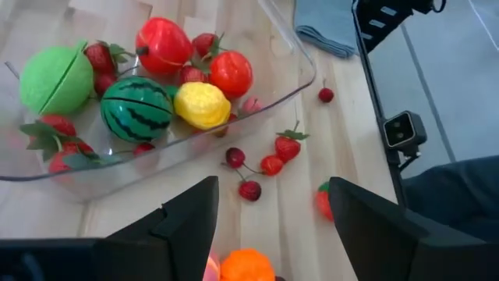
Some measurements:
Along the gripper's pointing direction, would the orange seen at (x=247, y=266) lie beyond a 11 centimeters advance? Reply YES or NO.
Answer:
NO
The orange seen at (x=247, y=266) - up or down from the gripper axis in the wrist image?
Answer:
Down
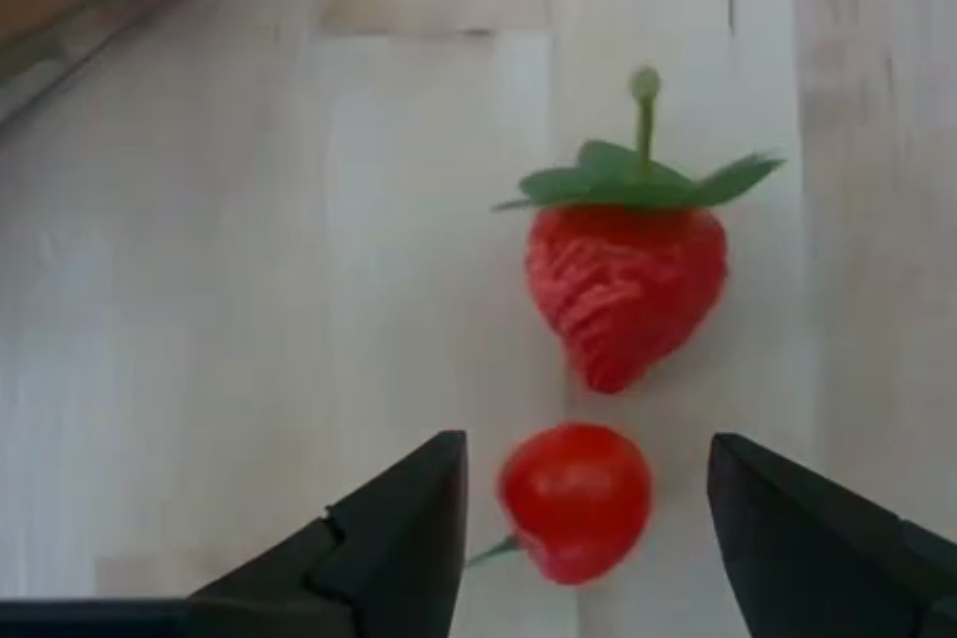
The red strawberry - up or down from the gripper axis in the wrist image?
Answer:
Up
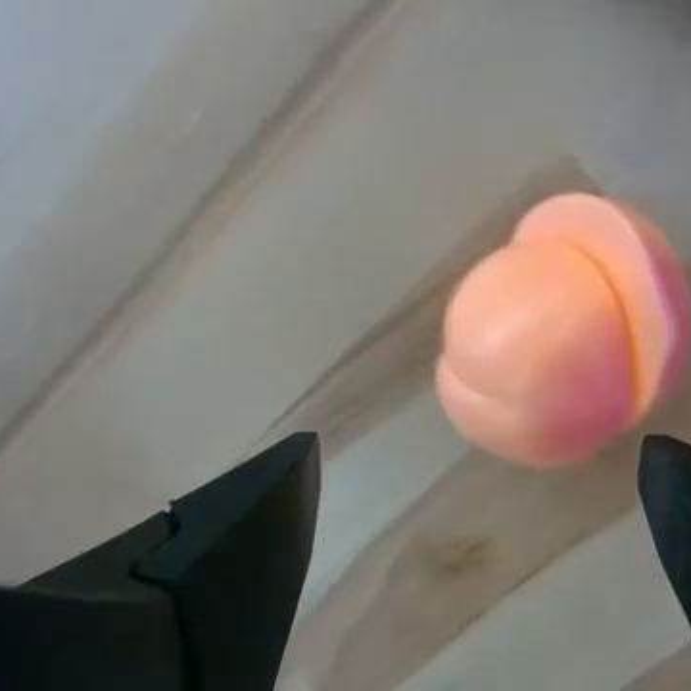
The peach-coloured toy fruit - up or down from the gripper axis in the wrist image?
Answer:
Up
